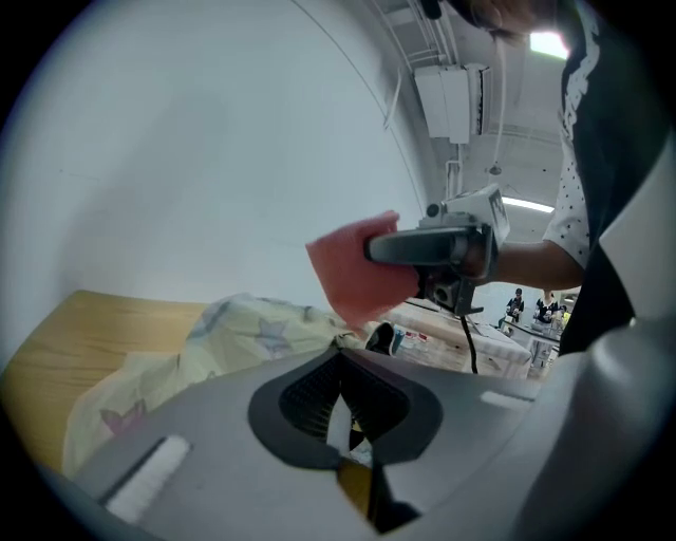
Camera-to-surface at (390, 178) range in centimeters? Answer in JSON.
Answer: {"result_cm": 113.2}
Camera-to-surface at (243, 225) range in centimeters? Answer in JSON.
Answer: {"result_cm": 43.3}
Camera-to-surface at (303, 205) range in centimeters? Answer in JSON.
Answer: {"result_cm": 58.9}
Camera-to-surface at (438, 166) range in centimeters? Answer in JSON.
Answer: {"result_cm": 217.7}
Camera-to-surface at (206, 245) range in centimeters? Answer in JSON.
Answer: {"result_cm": 36.2}
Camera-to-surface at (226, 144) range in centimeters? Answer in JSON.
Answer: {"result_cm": 32.4}
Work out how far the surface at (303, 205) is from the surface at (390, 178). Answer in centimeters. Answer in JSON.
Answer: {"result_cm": 90.8}
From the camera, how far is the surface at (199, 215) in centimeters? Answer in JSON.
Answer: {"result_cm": 32.9}
